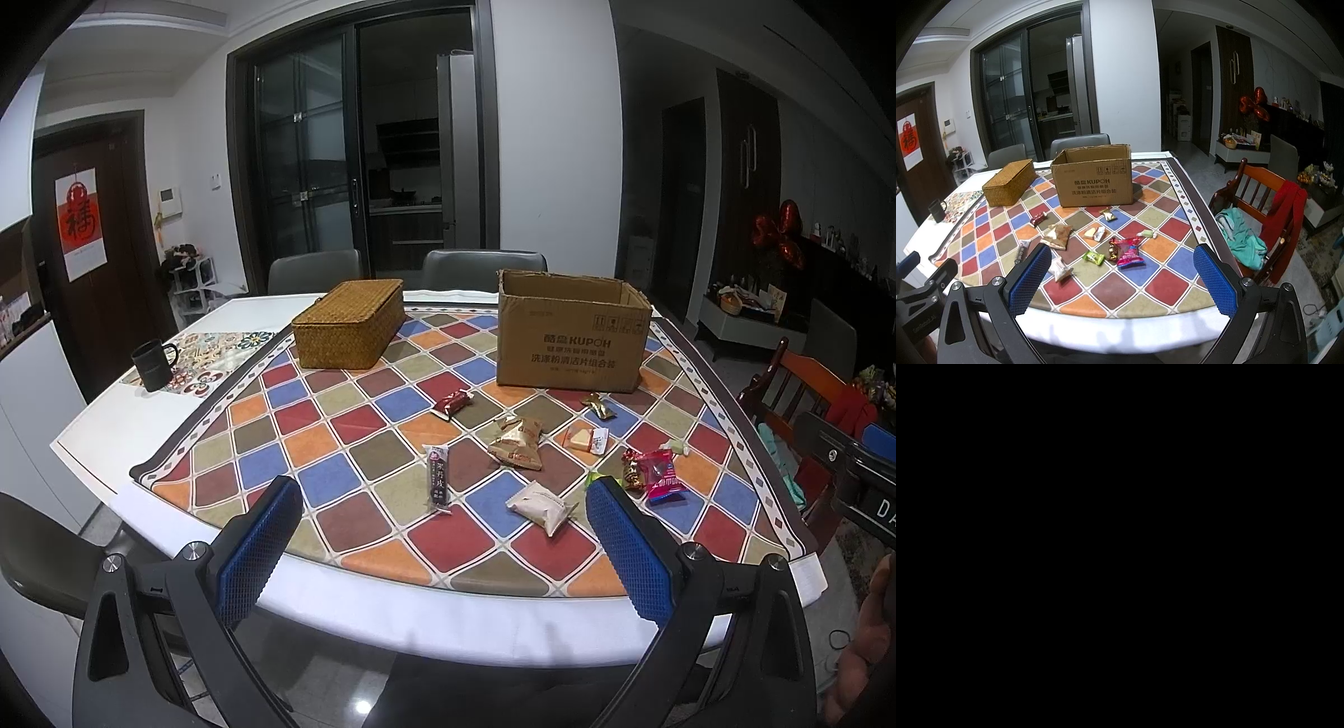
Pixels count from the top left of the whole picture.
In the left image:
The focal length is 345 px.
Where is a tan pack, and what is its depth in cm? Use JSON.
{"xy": [518, 443], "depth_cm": 39.6}
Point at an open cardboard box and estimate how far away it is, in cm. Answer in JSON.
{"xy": [571, 337], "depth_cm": 47.7}
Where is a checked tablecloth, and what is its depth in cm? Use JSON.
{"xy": [359, 426], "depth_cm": 48.1}
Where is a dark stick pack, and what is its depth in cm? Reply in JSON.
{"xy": [438, 478], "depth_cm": 37.4}
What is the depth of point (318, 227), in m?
1.79
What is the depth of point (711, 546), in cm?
26.3
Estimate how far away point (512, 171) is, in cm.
137.0
